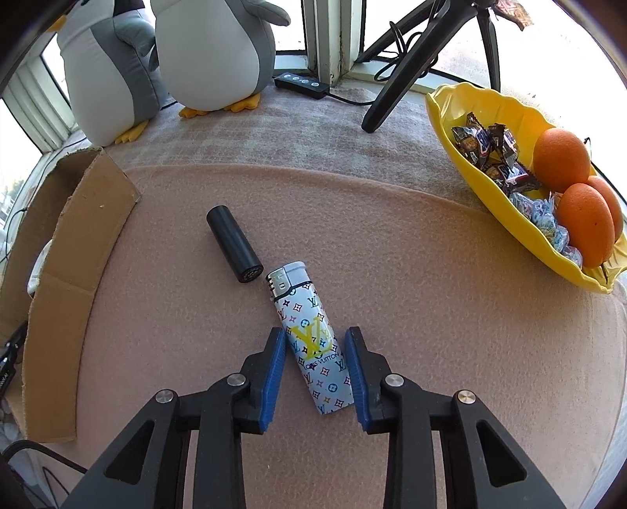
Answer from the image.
the camera and pixel (206, 173) less than 270 mm apart? Return a boolean.

true

Which is closest to the camera between pixel (502, 213) and pixel (515, 201)?

pixel (502, 213)

Quick one: how much further out is pixel (253, 75) than pixel (328, 446)?

68 mm

Please report the distance between the lens and pixel (160, 299).

139 mm

Say whether pixel (221, 385) is located less than 120 mm from the camera that shot this. Return a boolean.

true

